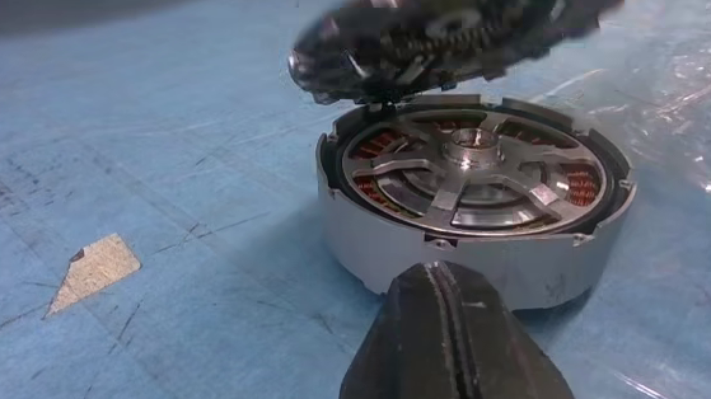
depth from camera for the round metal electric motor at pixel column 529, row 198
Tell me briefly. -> It's roughly 13.8 cm from the lens.
